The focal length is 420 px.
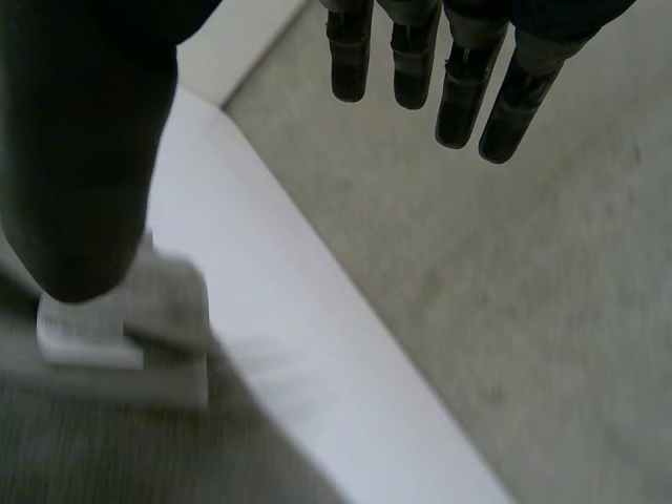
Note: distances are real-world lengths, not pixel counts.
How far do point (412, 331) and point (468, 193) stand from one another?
0.232m

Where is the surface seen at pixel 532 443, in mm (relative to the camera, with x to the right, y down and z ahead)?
(272, 265, 556)

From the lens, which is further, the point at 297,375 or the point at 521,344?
the point at 521,344

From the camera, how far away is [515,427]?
0.569 m

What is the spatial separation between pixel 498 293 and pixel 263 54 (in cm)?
67.3

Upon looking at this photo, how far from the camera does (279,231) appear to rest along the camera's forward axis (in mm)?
642

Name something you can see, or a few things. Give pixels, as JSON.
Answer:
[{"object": "towel", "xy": [138, 305]}]

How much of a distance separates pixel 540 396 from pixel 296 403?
1.218 ft

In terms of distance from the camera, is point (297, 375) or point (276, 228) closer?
point (297, 375)

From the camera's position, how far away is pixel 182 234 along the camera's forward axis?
440 millimetres

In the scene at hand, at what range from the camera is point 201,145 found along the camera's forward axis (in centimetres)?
65.4

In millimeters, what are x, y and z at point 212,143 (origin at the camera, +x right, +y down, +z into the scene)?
(-204, -179, 703)

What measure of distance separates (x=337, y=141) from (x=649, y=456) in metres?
0.643

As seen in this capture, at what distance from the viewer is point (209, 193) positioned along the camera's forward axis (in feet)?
1.817

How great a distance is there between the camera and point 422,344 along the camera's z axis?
25.39 inches

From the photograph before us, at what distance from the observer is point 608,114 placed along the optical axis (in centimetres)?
55.7

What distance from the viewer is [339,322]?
56.3 cm

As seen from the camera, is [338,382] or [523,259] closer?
[338,382]
